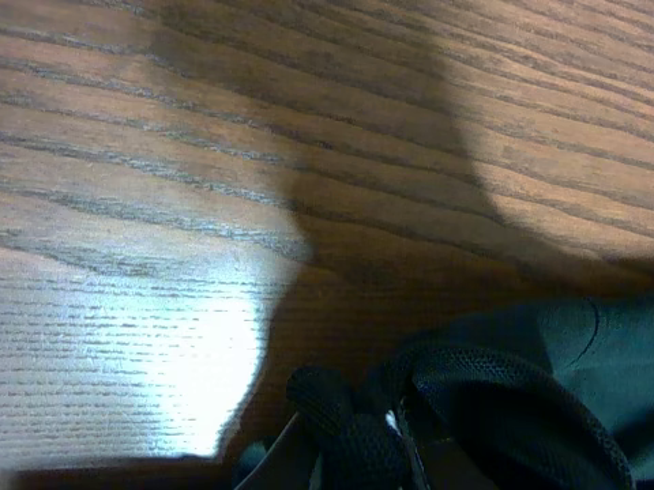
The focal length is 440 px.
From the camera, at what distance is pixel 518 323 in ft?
0.604

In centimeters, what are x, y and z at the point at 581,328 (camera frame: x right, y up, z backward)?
(11.4, -3.8, -18.9)

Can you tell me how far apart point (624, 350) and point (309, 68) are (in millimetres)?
192

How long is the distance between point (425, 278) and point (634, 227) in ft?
0.357

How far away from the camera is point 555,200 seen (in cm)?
18.4

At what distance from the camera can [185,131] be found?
0.479ft

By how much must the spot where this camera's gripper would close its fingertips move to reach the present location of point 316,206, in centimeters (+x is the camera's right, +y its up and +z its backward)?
(-1.1, 4.8, -6.8)

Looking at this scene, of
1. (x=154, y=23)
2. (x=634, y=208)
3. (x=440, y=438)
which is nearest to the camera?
(x=440, y=438)

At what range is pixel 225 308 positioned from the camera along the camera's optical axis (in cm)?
16.7

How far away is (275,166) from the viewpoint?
15.5 centimetres

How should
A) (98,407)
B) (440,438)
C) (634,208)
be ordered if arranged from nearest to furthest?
(440,438), (98,407), (634,208)

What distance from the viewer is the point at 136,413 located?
6.74 inches

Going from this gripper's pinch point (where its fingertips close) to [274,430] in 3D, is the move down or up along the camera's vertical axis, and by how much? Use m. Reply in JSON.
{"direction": "down", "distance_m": 0.044}

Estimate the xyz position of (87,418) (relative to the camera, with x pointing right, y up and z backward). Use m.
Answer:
(-0.087, -0.063, -0.168)

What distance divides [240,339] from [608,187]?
0.562 feet

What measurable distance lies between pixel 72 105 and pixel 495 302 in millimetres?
174

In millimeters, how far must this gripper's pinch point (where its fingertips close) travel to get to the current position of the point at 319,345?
85

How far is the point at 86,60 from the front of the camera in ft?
0.444

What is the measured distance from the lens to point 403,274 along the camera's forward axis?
0.178 meters

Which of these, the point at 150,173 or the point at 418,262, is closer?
the point at 150,173

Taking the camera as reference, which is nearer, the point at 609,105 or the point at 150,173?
the point at 150,173

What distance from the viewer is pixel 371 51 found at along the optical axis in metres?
0.151

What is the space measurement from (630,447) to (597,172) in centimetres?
15.7

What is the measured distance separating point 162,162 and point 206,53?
37 mm

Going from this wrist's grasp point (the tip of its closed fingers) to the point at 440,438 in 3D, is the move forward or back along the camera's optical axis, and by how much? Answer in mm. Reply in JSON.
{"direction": "back", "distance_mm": 28}

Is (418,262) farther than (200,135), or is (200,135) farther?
(418,262)

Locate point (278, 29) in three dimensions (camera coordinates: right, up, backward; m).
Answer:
(-0.015, 0.069, -0.143)
